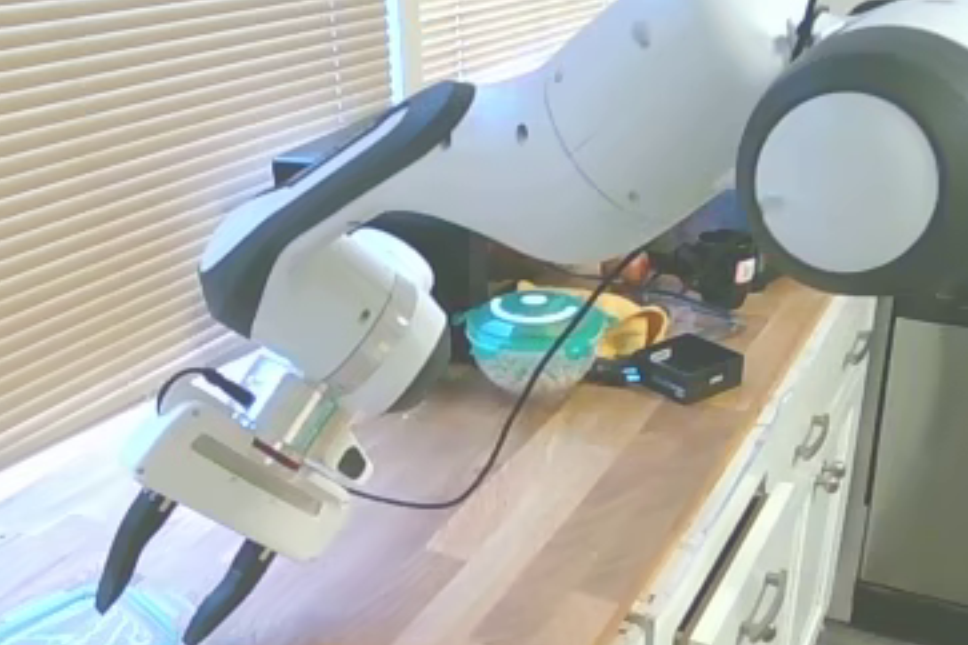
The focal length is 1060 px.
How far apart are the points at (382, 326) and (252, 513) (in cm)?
20.8
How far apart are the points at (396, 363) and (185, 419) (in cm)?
16.2
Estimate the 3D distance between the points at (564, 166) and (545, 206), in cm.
2.6
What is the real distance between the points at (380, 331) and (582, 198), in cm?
20.1
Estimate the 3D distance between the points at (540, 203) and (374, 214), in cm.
11.0
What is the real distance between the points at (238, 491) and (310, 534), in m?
0.085
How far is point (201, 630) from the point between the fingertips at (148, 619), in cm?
4.4
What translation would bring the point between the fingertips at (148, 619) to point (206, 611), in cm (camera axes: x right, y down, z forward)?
4.0, -0.2, 2.6
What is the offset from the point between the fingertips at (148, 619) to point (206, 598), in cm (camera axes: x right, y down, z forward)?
3.8, -1.1, 3.3
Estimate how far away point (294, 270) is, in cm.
66.3
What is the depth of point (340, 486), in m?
0.848
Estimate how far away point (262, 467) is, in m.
0.809
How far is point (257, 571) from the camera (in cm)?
84.9
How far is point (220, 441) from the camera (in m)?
0.777
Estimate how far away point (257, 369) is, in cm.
79.5
